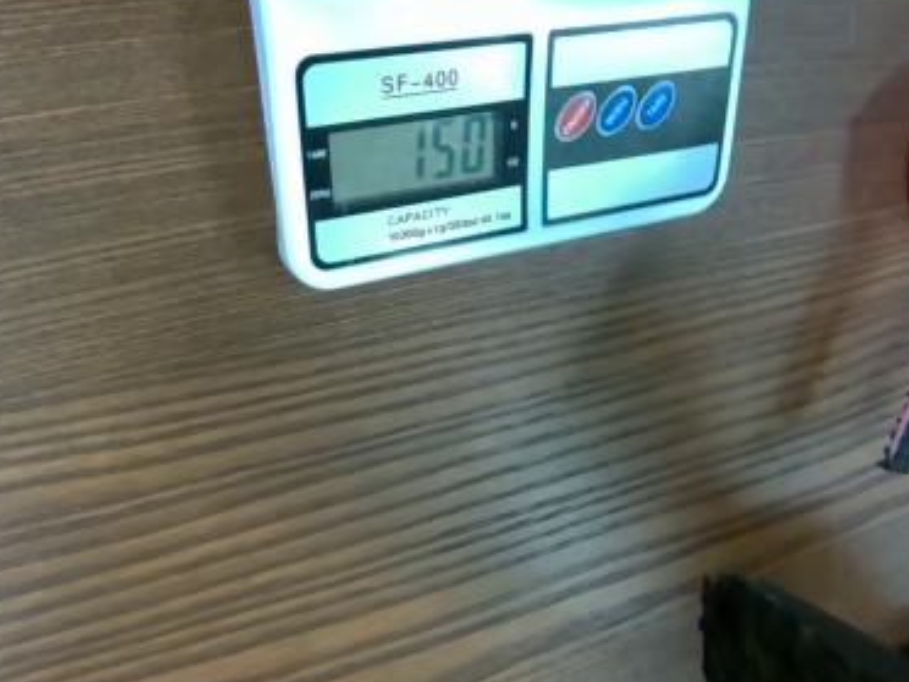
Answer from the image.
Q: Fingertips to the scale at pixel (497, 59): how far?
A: Around 16.1 centimeters, I'd say.
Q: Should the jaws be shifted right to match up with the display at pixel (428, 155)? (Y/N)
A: Y
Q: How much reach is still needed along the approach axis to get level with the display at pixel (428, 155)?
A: Still 14.2 centimeters.
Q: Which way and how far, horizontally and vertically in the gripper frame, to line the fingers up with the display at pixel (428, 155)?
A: It's 2.0 centimeters right and 2.0 centimeters up in the gripper's frame.
